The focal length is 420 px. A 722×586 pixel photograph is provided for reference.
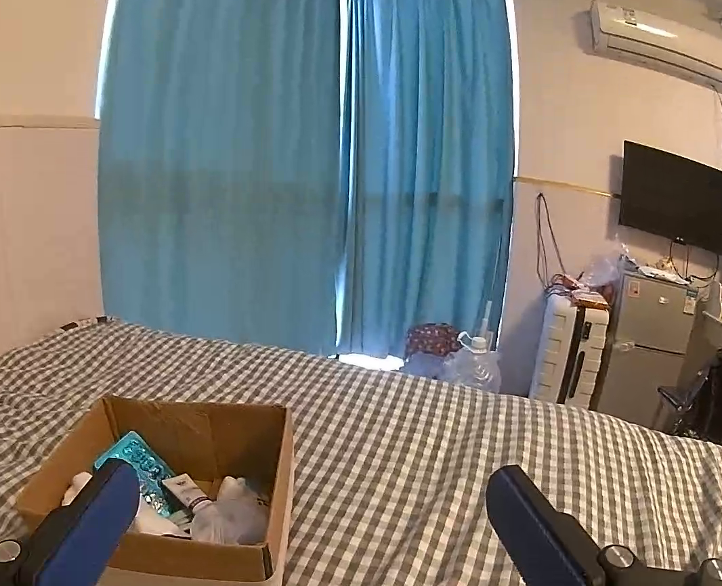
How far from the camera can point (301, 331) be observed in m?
2.029

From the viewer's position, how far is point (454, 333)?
229.3cm

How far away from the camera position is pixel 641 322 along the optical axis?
152.0 cm

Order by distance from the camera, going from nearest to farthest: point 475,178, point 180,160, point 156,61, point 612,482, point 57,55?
point 612,482, point 57,55, point 156,61, point 180,160, point 475,178

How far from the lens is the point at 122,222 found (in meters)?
0.977

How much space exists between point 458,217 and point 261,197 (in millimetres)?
1133

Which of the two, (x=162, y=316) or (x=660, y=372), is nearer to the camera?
(x=162, y=316)

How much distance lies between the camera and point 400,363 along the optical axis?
7.924 ft

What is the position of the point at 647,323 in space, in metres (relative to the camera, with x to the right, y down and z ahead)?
(1.259, 0.090, 1.509)

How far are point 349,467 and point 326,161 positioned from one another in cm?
184.8

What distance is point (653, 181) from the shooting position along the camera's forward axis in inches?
64.91

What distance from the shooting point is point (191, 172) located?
1.197 meters

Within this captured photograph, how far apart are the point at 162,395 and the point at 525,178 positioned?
1970 millimetres

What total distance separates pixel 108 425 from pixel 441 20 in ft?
8.163

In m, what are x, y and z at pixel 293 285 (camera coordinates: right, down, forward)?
(-0.309, -0.034, 1.909)

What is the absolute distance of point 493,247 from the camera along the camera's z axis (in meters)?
2.187

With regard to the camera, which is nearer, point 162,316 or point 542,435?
point 542,435

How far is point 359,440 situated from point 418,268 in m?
1.893

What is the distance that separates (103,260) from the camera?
36.60 inches

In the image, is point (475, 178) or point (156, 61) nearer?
point (156, 61)

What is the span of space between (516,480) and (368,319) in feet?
7.730

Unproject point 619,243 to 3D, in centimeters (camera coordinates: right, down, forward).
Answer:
(131.3, -28.6, 182.0)

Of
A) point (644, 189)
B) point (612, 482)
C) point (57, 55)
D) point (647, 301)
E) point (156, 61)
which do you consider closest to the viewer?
point (612, 482)
